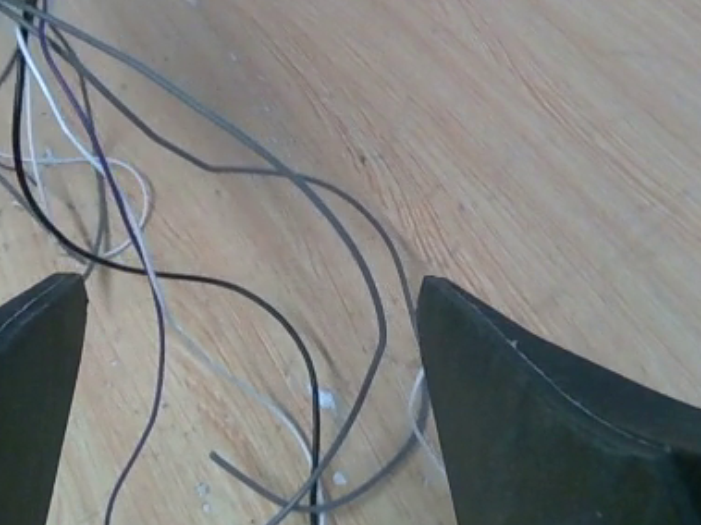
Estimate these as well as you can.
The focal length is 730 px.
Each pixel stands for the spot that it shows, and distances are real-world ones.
<question>Measure how far the point at (618, 252) and the point at (19, 187) are from each other.</question>
<answer>31.3 cm.</answer>
<question>Compared with the point at (474, 24), is the point at (19, 187) farther from the camera? Return a boolean.</question>
<answer>False</answer>
<question>Of the point at (306, 189) and the point at (589, 13), which lies nearer to the camera?</question>
<answer>The point at (306, 189).</answer>
<question>From this vantage point, how far off is the point at (374, 315)?</question>
<answer>34.6 cm.</answer>
<question>How far is the point at (618, 252) from me, looking through this camera?</question>
<answer>37.7 cm.</answer>
<question>For the log: distance between the point at (374, 315) and the point at (306, 189)?</question>
<answer>8.3 cm.</answer>
<question>Estimate how far the point at (589, 13) lies from the point at (474, 24) in the physical scene.</question>
<answer>7.9 cm.</answer>
